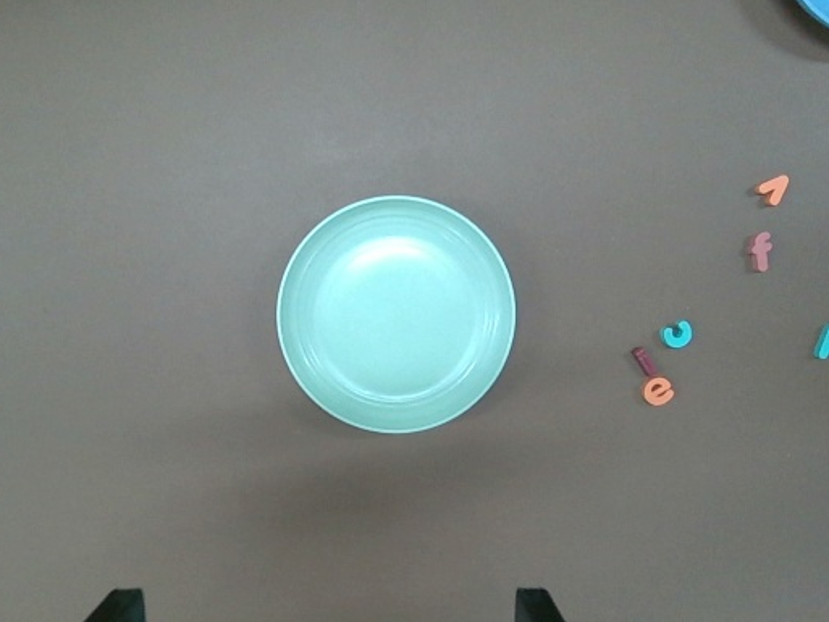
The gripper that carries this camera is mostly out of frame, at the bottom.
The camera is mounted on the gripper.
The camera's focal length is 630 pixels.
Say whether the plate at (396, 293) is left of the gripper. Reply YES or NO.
NO
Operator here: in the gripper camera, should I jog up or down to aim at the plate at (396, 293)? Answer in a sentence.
To aim directly at the plate at (396, 293), the end effector must shift, in its own camera frame, up.
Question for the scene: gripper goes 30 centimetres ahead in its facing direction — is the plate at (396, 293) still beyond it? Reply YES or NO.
YES
